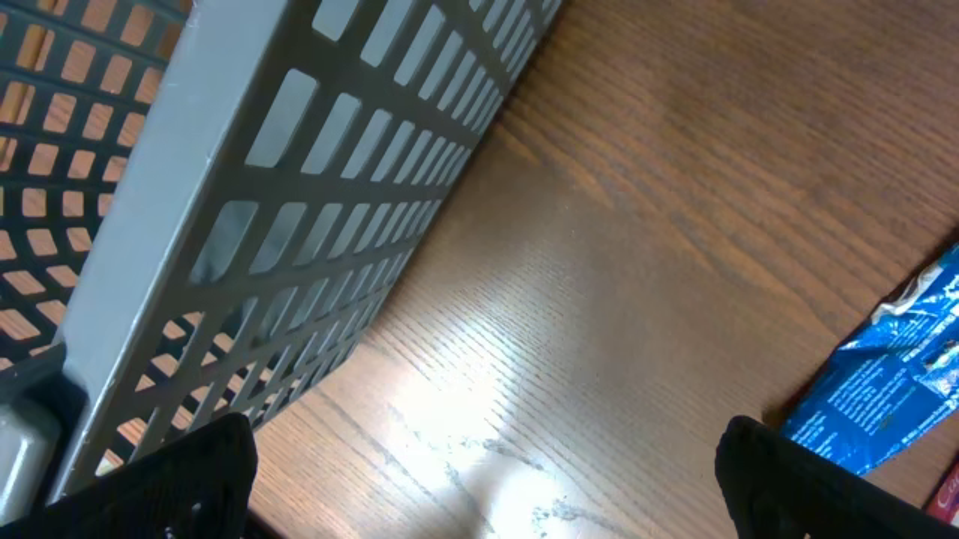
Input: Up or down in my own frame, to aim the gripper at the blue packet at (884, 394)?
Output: down
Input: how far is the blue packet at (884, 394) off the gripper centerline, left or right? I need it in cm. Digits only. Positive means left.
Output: -22.9
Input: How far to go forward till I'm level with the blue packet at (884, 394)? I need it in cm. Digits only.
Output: 14.5
